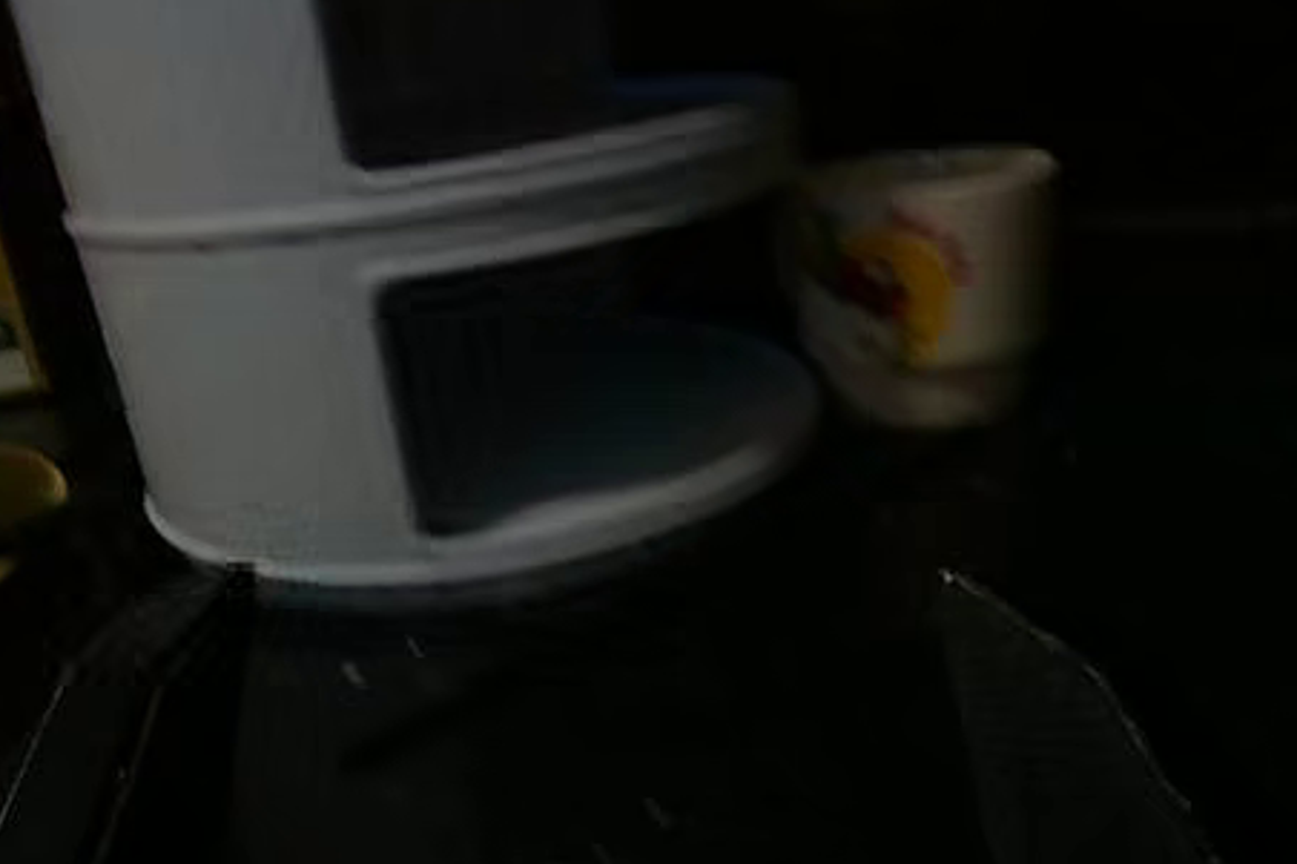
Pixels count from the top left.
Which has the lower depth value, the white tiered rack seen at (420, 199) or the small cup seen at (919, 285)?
the white tiered rack

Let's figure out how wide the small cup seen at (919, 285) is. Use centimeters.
8.1 centimetres

